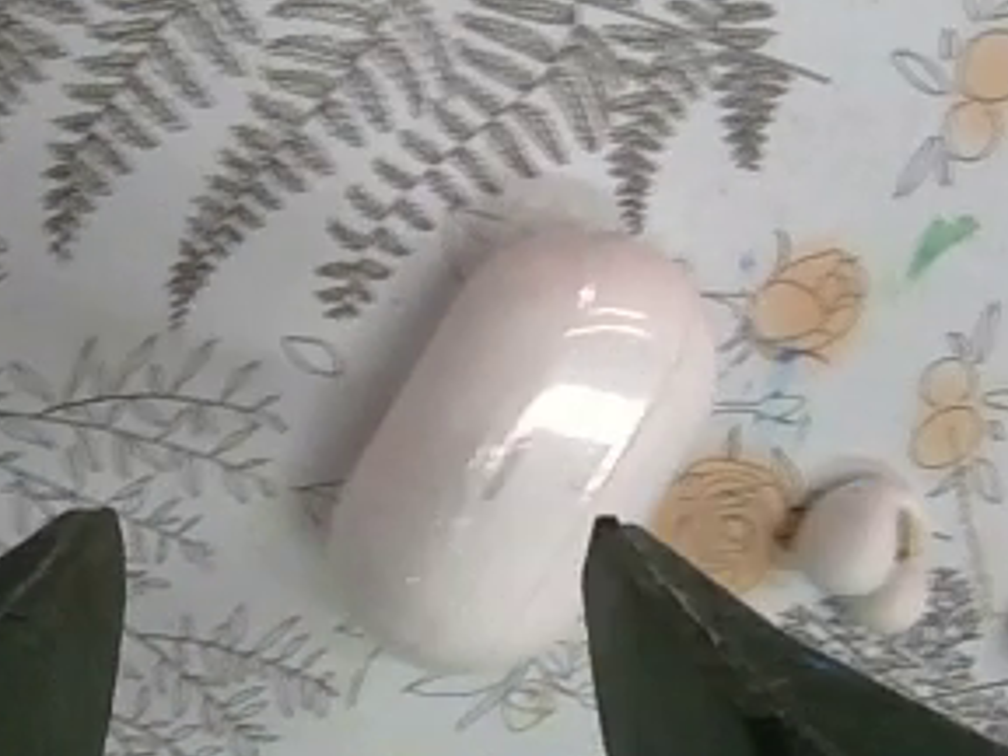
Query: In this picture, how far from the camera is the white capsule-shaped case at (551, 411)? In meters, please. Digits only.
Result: 0.184
